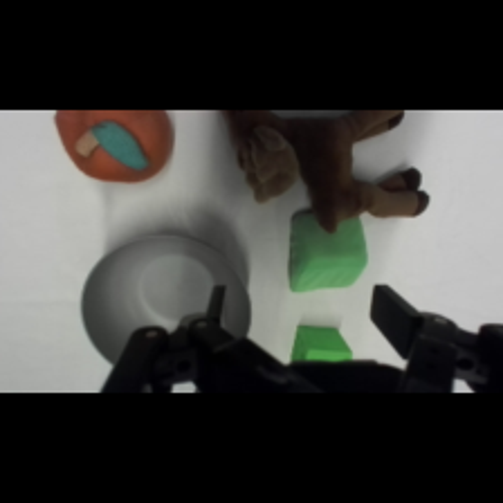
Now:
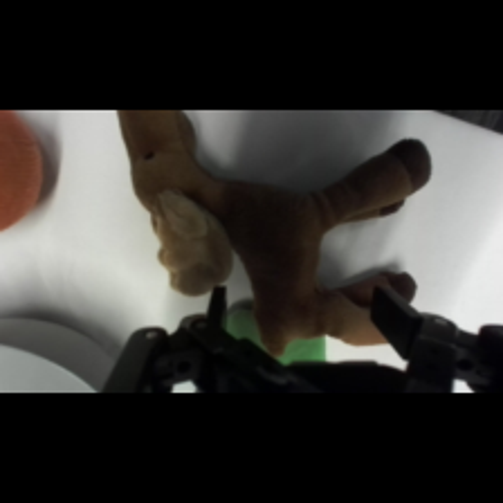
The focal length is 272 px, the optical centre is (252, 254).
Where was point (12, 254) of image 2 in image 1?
[149, 197]
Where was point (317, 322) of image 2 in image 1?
[357, 200]
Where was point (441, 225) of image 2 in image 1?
[434, 131]
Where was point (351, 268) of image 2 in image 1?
[373, 173]
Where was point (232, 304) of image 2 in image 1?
[293, 212]
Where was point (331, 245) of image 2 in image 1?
[356, 159]
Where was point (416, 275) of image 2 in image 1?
[421, 172]
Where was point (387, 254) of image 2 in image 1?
[397, 159]
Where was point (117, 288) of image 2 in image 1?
[216, 211]
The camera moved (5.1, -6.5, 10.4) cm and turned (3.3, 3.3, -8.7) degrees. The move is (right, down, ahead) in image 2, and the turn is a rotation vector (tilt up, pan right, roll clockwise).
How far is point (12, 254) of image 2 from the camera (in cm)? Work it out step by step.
Same point in image 1: (149, 197)
Lens distortion: small
Corrected for the turn = (149, 197) rotated by (-3.3, -3.3, 8.7) degrees = (141, 196)
Parallax in x = 141 − 12 = 129 px
Pixels from centre = 141 − 252 = -111 px
Depth = (focal length × move right − pixels from centre × move ahead) ÷ parallax = (272 × 5.1 − (-111) × 10.4) ÷ 129 = (1387.2 − (-1154.4)) ÷ 129 = 2541.6 ÷ 129 = 19.7 cm
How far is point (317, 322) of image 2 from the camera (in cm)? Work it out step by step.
Same point in image 1: (357, 200)
Lens distortion: small
Corrected for the turn = (357, 200) rotated by (-3.3, -3.3, 8.7) degrees = (344, 232)
Parallax in y = 232 − 322 = -90 px
Pixels from centre = 232 − 254 = -22 px
Depth = (focal length × move down − pixels from centre × move ahead) ÷ parallax = (272 × (-6.5) − (-22) × 10.4) ÷ (-90) = (-1768 − (-228.8)) ÷ (-90) = -1539.2 ÷ (-90) = 17.1 cm
